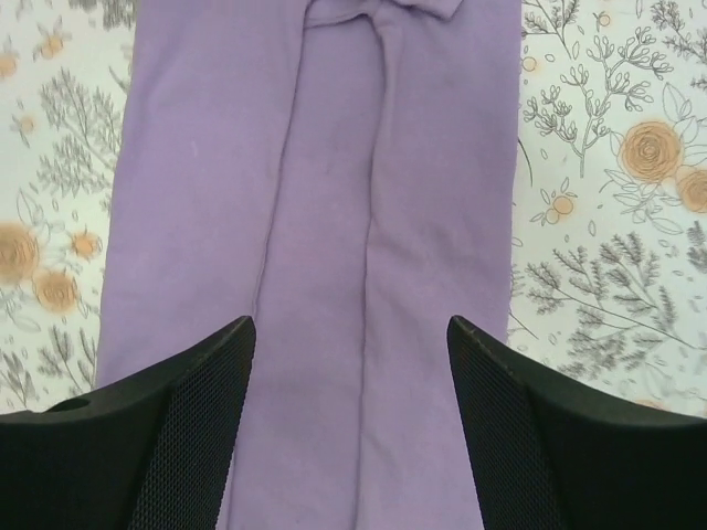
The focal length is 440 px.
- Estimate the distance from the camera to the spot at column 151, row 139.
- Around 28.5 centimetres.
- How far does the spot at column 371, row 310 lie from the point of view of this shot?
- Around 28.5 centimetres.
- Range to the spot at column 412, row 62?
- Around 27.7 centimetres.
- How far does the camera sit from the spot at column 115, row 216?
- Around 28.7 centimetres.
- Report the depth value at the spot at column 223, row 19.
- Around 27.8 centimetres.
